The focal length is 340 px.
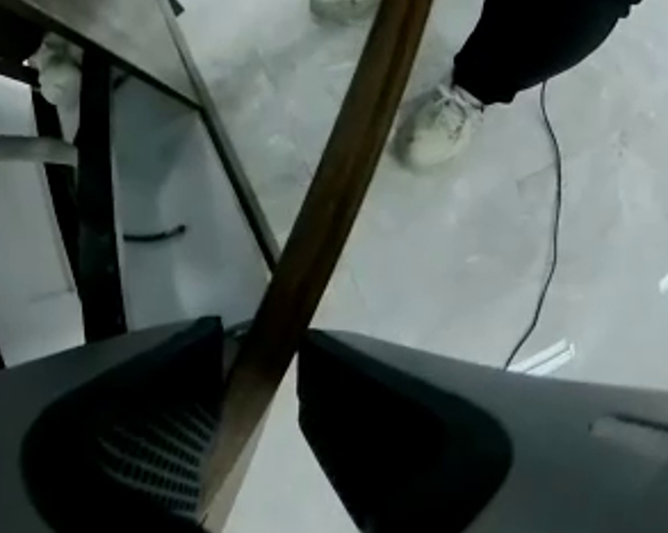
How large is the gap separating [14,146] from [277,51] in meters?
0.578

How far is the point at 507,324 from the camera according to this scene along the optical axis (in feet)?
2.623

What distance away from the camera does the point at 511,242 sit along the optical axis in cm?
75.5

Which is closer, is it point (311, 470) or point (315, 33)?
point (315, 33)

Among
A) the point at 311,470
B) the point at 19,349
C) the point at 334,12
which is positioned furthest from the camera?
the point at 311,470

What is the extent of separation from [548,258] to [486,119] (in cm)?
34.1

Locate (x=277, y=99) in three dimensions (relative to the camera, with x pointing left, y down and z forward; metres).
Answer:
(0.118, -0.365, 0.690)

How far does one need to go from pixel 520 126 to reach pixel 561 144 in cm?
10.9

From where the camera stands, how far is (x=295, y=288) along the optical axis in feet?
0.338

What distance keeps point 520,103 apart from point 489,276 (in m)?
0.385

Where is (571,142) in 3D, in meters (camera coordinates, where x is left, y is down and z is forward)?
(-0.550, -0.244, 0.703)

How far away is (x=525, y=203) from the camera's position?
735 millimetres

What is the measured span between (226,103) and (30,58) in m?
0.490

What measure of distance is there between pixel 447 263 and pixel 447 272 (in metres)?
0.020

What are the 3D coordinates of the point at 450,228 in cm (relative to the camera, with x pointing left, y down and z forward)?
(-24.8, -7.3, 74.4)

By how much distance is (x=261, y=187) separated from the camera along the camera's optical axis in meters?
0.724

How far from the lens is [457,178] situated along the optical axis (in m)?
0.721

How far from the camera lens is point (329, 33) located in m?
0.660

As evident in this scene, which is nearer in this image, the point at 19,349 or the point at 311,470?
the point at 19,349

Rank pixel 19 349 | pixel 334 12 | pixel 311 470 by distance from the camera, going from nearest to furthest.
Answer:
1. pixel 19 349
2. pixel 334 12
3. pixel 311 470

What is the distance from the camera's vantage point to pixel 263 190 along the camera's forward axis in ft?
2.377

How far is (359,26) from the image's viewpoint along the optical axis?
656mm

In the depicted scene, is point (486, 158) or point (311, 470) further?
point (311, 470)
